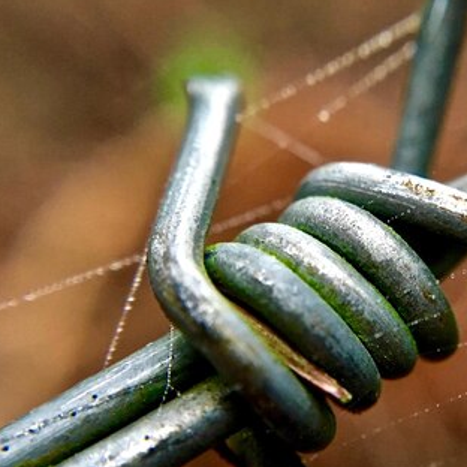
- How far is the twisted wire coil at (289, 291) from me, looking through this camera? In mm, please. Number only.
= 53
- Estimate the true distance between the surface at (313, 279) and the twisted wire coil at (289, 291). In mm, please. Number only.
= 2
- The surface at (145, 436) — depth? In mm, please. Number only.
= 52
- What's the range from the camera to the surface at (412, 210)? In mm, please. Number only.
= 57
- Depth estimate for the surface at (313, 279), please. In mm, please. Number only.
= 55
